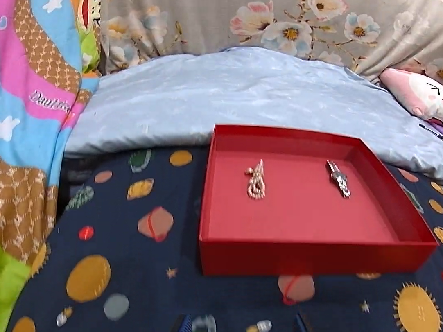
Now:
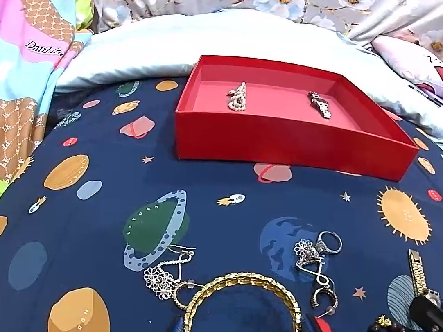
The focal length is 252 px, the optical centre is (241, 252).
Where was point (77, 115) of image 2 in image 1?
[90, 193]
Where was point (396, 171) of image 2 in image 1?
[414, 266]
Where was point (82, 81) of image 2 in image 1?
[91, 148]
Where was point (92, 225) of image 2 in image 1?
out of view
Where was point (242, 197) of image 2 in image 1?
[268, 323]
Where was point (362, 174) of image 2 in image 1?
[381, 273]
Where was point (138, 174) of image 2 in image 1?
[164, 293]
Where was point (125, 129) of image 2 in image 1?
[143, 225]
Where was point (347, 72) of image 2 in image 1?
[362, 129]
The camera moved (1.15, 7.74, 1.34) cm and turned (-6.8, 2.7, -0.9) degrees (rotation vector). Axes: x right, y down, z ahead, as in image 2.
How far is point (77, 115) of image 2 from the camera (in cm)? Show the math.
In image 1: (90, 193)
Lens distortion: too large to triangulate
Estimated depth ≈ 27.1 cm
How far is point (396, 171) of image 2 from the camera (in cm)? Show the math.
In image 1: (414, 266)
Lens distortion: too large to triangulate
Estimated depth ≈ 22.5 cm
